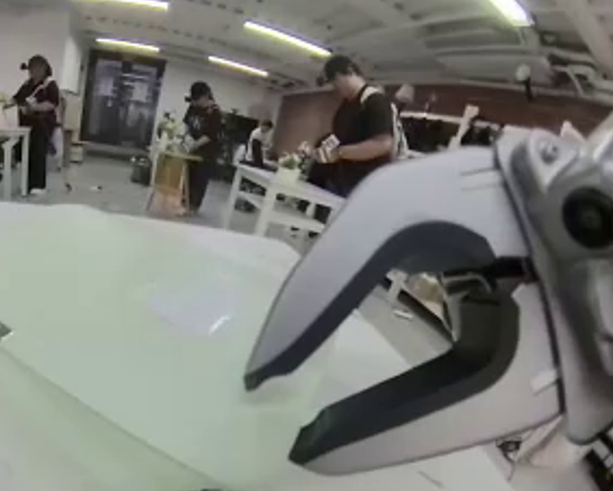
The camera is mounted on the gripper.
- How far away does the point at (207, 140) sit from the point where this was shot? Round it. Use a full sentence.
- The depth of the point at (207, 140) is 373 centimetres.
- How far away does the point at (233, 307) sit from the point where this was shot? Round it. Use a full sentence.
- The depth of the point at (233, 307) is 37 centimetres.
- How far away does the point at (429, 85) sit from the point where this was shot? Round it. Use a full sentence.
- The depth of the point at (429, 85) is 460 centimetres.
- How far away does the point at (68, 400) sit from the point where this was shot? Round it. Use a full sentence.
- The depth of the point at (68, 400) is 16 centimetres.
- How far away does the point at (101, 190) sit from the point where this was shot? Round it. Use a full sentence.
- The depth of the point at (101, 190) is 384 centimetres.
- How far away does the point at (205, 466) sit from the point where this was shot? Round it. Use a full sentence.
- The depth of the point at (205, 466) is 16 centimetres.
